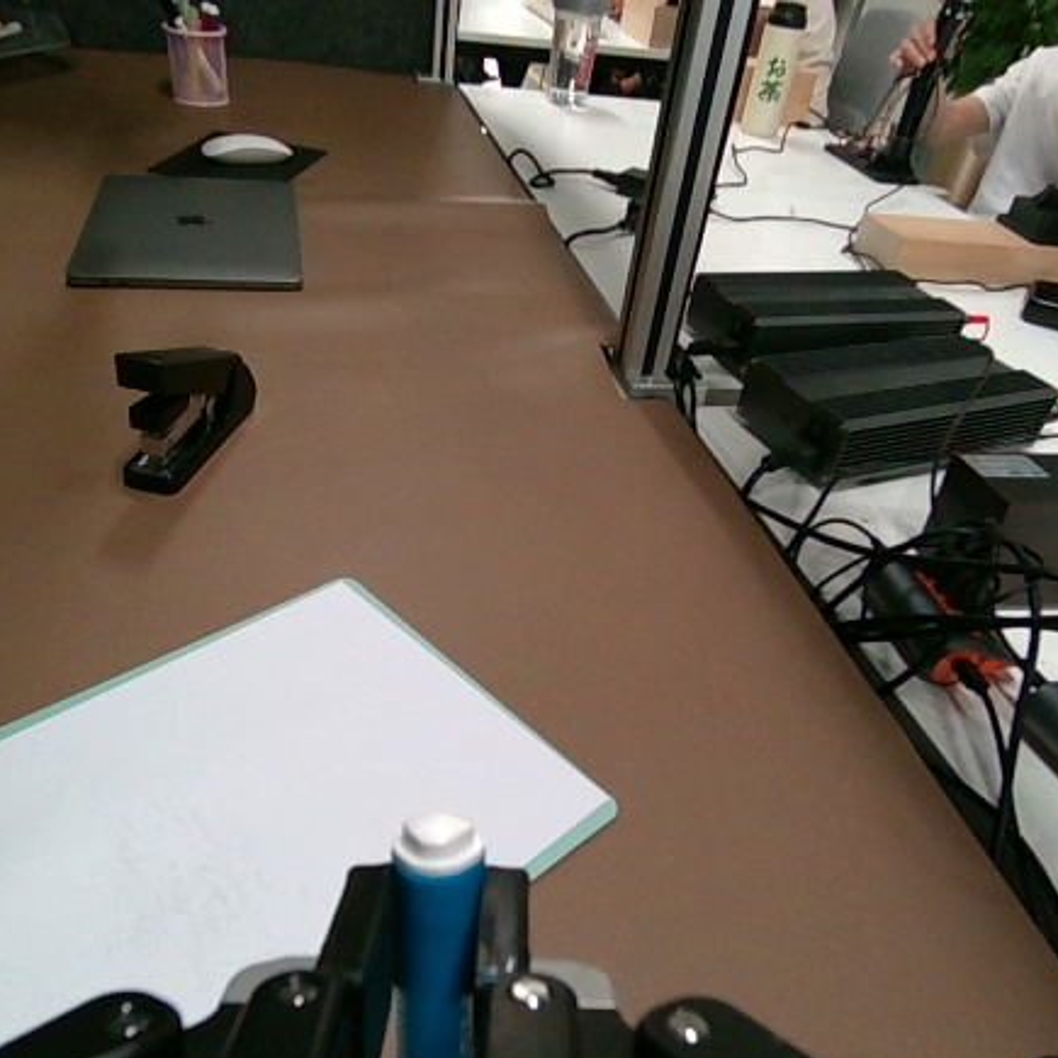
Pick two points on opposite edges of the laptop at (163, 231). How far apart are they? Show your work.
Actual span ≈ 21.1 cm
Edge pixels: (84, 230), (298, 234)
Apparent span = √((298 − 84)² + (234 − 230)²) = 214 px
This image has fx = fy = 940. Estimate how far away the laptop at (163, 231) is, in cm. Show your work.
Distance = focal length × actual span / apparent span = 940 × 21.1 / 214 = 92.7 cm
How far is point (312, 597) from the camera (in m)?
0.547
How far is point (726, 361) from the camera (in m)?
0.866
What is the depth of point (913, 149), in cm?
160.6
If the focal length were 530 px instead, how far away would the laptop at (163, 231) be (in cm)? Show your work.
Distance = focal length × actual span / apparent span = 530 × 21.1 / 214 = 52.3 cm
